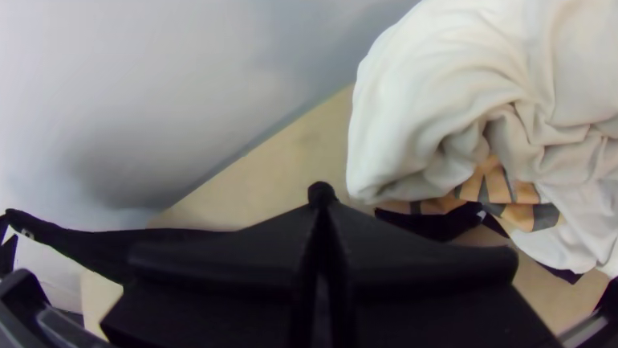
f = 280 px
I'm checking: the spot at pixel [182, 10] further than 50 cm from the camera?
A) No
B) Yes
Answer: A
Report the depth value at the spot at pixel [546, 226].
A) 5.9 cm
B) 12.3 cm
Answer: B
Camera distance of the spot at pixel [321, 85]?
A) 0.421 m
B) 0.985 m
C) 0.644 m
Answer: A
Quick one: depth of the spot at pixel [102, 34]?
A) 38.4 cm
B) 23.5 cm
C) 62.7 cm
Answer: B
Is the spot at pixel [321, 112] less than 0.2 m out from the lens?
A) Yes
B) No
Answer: B
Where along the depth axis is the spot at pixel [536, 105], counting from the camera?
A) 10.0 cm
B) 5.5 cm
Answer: A
